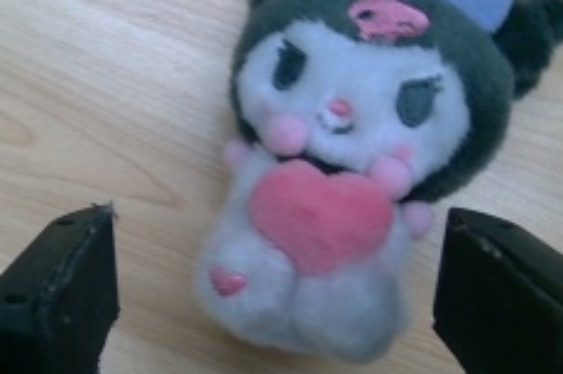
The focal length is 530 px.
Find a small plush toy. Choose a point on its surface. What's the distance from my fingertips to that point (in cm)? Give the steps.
Where the fingertips would meet: at (276, 255), depth ≈ 11.2 cm
Small plush toy: at (392, 55), depth ≈ 12.1 cm
Ahead = object depth - fingertip depth = 12.1 - 11.2 = 0.9 cm
Right of the fingertips ≈ 2.7 cm
Down from the fingertips ≈ -4.5 cm
Straight-line distance = √(ahead² + right² + down²) = √(0.9² + 2.7² + (-4.5)²) = 5.3 cm
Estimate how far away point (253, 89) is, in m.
0.131
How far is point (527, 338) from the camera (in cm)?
7.4
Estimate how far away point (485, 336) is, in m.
0.085
